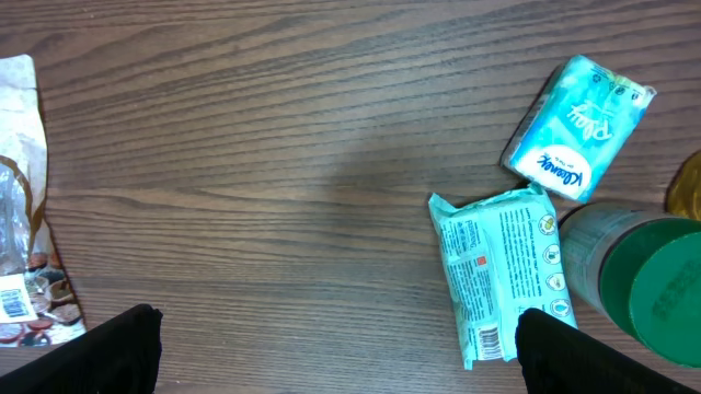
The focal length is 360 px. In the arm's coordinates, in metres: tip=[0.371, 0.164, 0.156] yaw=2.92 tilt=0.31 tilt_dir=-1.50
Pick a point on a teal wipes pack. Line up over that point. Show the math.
Teal wipes pack: pixel (497, 233)
Spot straight below the gripper: (369, 214)
Gap right in the picture ≈ 0.080 m
Gap up in the picture ≈ -0.005 m
Picture right, in the arm's axes = (cos(yaw), sin(yaw)) = (cos(2.92), sin(2.92)) = (-0.976, 0.220)
Picture up, in the arm's axes = (-sin(yaw), cos(yaw)) = (-0.220, -0.976)
Move = gap right × picture right + gap up × picture up = 0.080 × (-0.976, 0.220) + (-0.005) × (-0.220, -0.976) = (-0.077, 0.022) m
New position = tip + move = (0.371, 0.164) + (-0.077, 0.022) = (0.294, 0.186) m
Distance to move = √((-0.077)² + 0.022²) = 0.080 m
Lined up already (within 0.02 m)? 0.080 ≥ 0.02, so no
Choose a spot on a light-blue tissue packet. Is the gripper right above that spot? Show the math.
Light-blue tissue packet: pixel (583, 118)
Spot straight below the gripper: (369, 214)
Gap right in the picture ≈ 0.125 m
Gap up in the picture ≈ 0.065 m
Picture right, in the arm's axes = (cos(yaw), sin(yaw)) = (cos(2.92), sin(2.92)) = (-0.976, 0.220)
Picture up, in the arm's axes = (-sin(yaw), cos(yaw)) = (-0.220, -0.976)
Move = gap right × picture right + gap up × picture up = 0.125 × (-0.976, 0.220) + 0.065 × (-0.220, -0.976) = (-0.136, -0.036) m
New position = tip + move = (0.371, 0.164) + (-0.136, -0.036) = (0.235, 0.128) m
Distance to move = √((-0.136)² + (-0.036)²) = 0.141 m
Lined up (within 0.02 m)? 0.141 ≥ 0.02, so no
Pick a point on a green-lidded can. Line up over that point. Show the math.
Green-lidded can: pixel (631, 247)
Spot straight below the gripper: (369, 214)
Gap right in the picture ≈ 0.130 m
Gap up in the picture ≈ 0.000 m
Picture right, in the arm's axes = (cos(yaw), sin(yaw)) = (cos(2.92), sin(2.92)) = (-0.976, 0.220)
Picture up, in the arm's axes = (-sin(yaw), cos(yaw)) = (-0.220, -0.976)
Move = gap right × picture right + gap up × picture up = 0.130 × (-0.976, 0.220) + 0.000 × (-0.220, -0.976) = (-0.127, 0.029) m
New position = tip + move = (0.371, 0.164) + (-0.127, 0.029) = (0.244, 0.193) m
Distance to move = √((-0.127)² + 0.029²) = 0.130 m
Lined up already (within 0.02 m)? 0.130 ≥ 0.02, so no
